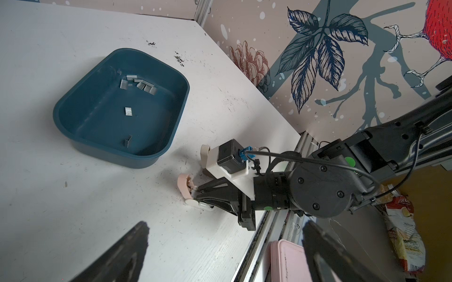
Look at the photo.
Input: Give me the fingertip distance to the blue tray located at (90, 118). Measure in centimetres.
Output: 32.8 cm.
